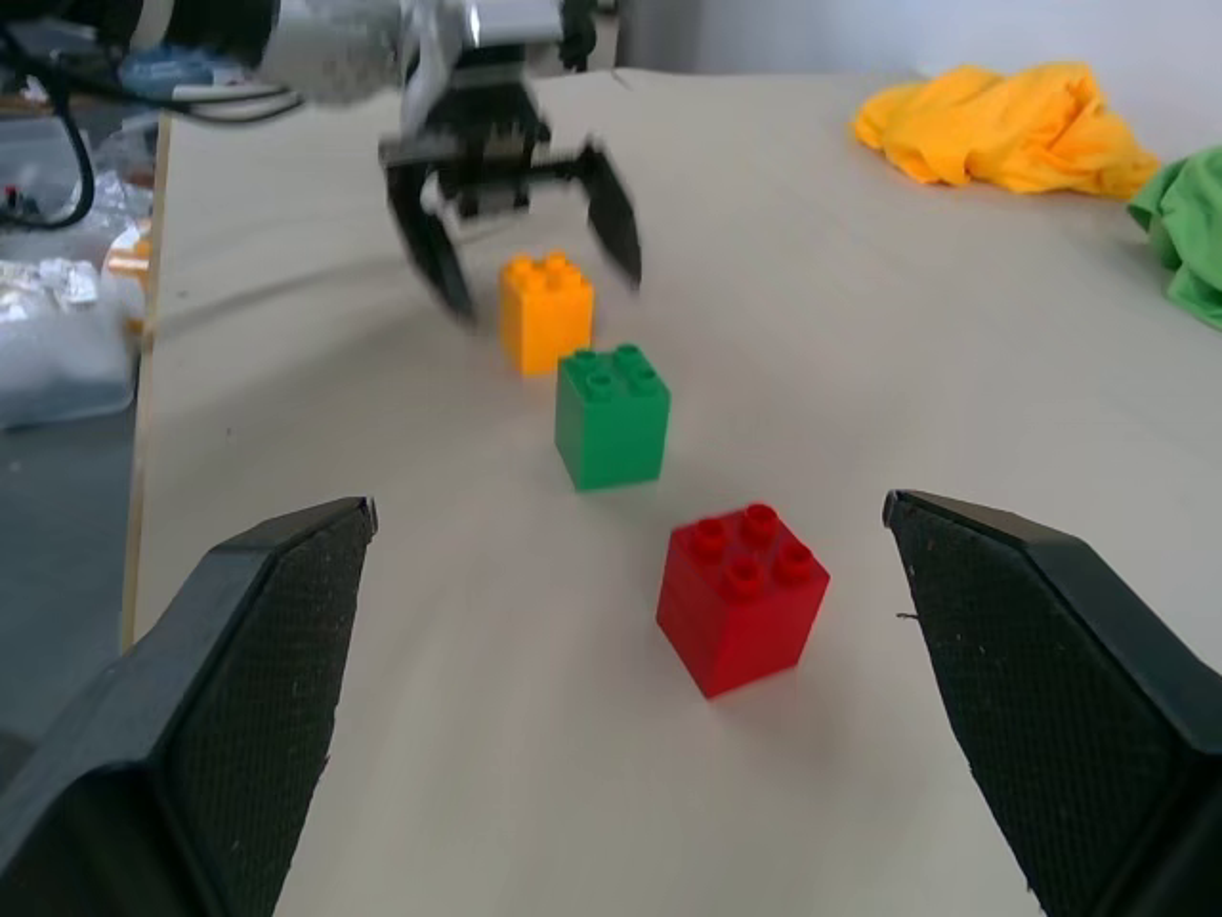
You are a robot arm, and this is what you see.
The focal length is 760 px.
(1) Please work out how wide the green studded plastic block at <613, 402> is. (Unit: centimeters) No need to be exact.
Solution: Approximately 4 cm.
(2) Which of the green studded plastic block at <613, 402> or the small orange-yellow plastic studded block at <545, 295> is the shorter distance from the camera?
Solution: The green studded plastic block sits closer.
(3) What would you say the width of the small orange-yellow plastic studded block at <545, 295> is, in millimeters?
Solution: I'd estimate 40 mm.
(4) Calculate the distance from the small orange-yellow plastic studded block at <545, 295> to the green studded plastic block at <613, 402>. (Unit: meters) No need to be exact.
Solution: I'd say 0.08 m.
